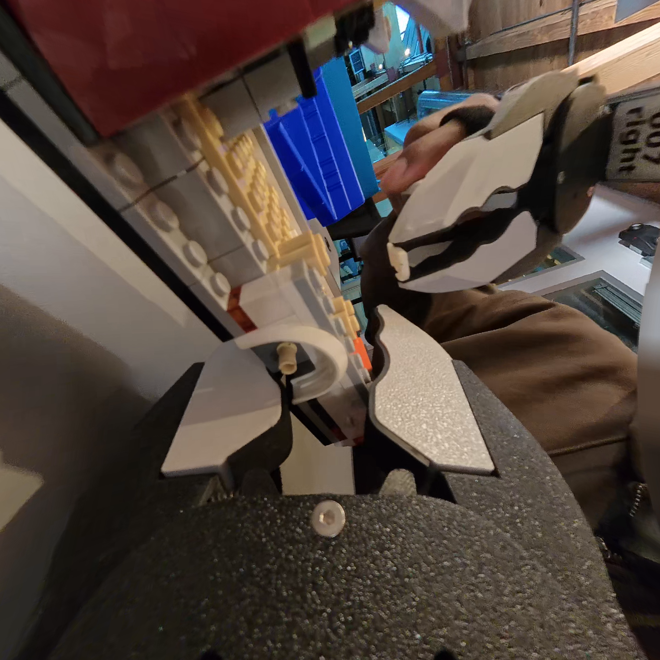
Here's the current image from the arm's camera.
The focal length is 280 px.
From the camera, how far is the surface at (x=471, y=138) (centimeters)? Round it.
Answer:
12 centimeters.
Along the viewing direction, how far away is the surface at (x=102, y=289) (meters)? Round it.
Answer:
0.10 meters.
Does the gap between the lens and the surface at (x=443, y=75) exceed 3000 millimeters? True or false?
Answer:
True.
